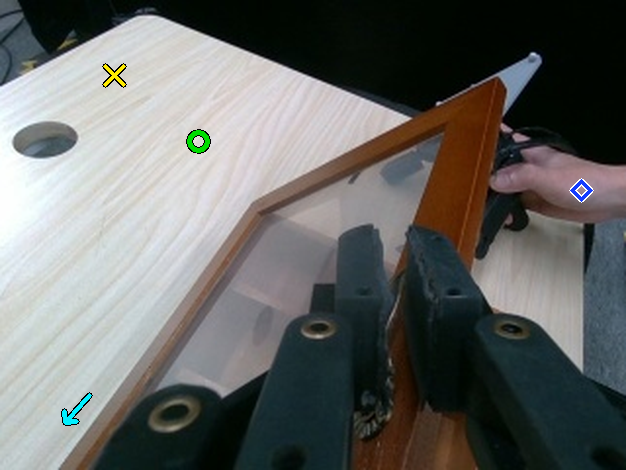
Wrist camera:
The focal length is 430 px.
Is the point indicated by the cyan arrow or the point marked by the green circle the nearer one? The point indicated by the cyan arrow
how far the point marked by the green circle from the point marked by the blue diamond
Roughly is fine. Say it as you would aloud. Three hundred fifty-six millimetres
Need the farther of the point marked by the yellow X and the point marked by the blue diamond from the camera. The point marked by the yellow X
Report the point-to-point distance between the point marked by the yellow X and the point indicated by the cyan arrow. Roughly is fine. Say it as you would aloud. Three hundred sixty-five millimetres
